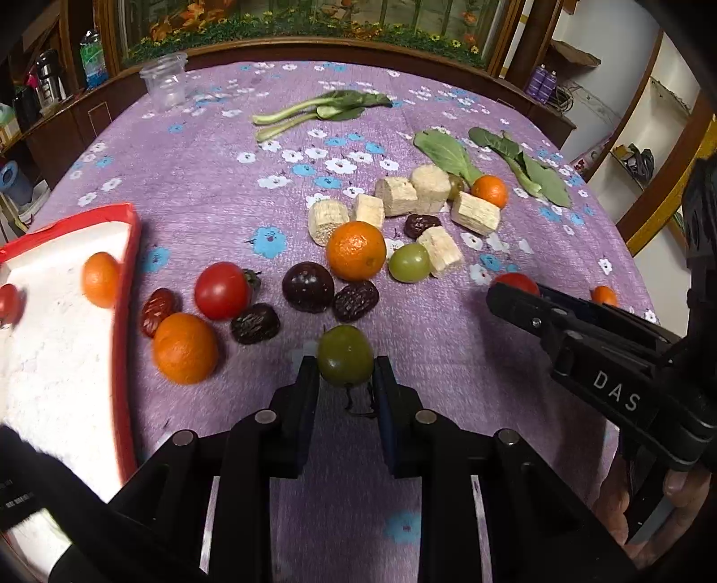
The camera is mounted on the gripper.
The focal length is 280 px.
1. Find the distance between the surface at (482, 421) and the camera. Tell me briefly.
13.5 cm or so.
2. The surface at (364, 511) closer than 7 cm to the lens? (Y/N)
N
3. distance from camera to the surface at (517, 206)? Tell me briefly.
About 24.8 cm.
